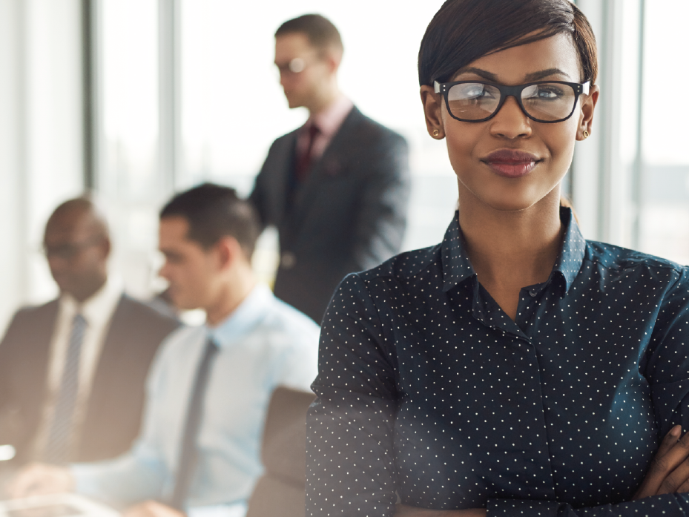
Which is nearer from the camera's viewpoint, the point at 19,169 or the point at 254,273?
the point at 254,273

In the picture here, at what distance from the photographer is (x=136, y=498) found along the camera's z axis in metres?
2.11

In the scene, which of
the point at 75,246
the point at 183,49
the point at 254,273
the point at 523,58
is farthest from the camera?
the point at 183,49

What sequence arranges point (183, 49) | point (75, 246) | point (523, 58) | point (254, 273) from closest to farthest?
point (523, 58) < point (254, 273) < point (75, 246) < point (183, 49)

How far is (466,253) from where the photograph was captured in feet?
3.76

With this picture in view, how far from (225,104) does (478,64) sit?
3.52 m

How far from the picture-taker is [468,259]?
1.13m

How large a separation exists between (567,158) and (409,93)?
2130 mm

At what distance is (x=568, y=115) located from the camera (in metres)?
1.06

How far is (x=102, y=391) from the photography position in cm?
258

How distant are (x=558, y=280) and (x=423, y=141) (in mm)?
2146

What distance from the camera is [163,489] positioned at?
7.04ft

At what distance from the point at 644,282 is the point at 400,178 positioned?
4.60ft

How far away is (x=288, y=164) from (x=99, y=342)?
2.81 ft

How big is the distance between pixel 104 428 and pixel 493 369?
5.83 ft

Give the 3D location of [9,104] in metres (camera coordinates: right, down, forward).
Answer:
(-2.21, -1.01, 5.53)

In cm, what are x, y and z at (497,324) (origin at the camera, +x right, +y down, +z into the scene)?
(19, 8, 109)

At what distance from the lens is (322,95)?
2581mm

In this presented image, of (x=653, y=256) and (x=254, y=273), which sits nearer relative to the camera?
(x=653, y=256)

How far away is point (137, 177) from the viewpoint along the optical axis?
207 inches

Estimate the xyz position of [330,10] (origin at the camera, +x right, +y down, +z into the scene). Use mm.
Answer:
(-60, -1046, 3596)

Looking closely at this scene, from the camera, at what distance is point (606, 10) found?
2.61 m

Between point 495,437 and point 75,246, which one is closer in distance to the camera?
point 495,437
